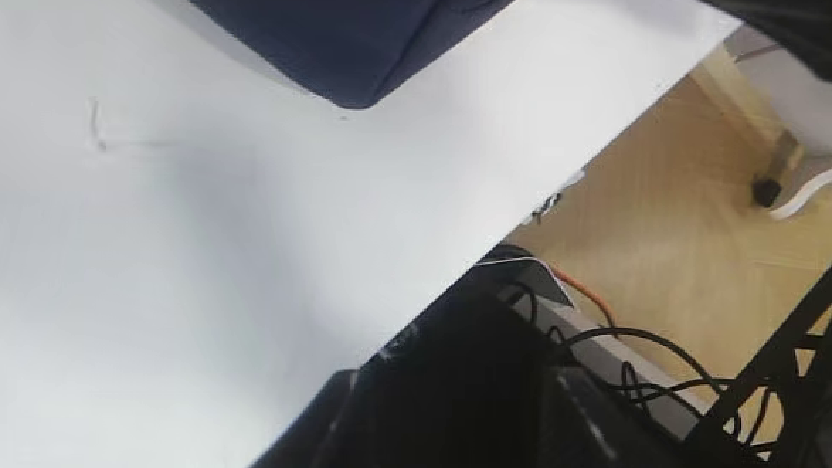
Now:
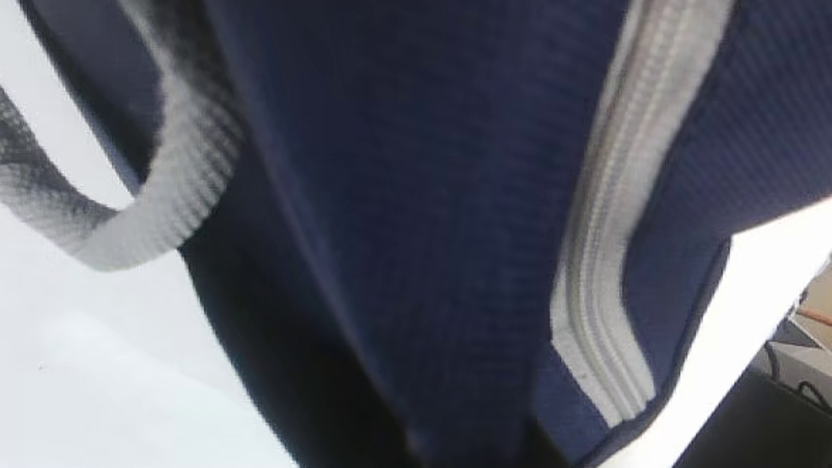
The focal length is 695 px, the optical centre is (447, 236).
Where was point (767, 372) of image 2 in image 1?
[525, 315]
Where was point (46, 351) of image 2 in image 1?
out of view
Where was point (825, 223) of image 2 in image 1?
[582, 141]
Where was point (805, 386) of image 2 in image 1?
[554, 330]
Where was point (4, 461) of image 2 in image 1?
out of view
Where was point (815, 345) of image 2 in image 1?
[570, 304]
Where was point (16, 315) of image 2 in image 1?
out of view
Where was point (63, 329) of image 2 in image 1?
out of view
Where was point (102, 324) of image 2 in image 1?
out of view
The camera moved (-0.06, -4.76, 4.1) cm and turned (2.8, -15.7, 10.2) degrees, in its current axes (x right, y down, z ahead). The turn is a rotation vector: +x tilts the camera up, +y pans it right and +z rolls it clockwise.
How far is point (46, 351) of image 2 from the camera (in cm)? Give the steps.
Match in image 1: out of view, so can't triangulate
Depth by eye: about 26.2 cm
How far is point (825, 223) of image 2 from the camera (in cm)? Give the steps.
Match in image 1: (582, 141)
Lens distortion: small
Without the rotation = (582, 141) rotated by (-2.8, 15.7, -10.2) degrees = (775, 126)
Parallax in y = 126 - 223 = -97 px
Pixels from centre = 126 - 236 = -110 px
Depth = (focal length * move down - pixels from centre * move ahead) / parallax = (695 * (-4.76) - (-110) * 4.1) / (-97) = (-3308.2 - (-451)) / (-97) = -2857.2 / (-97) = 29.5 cm
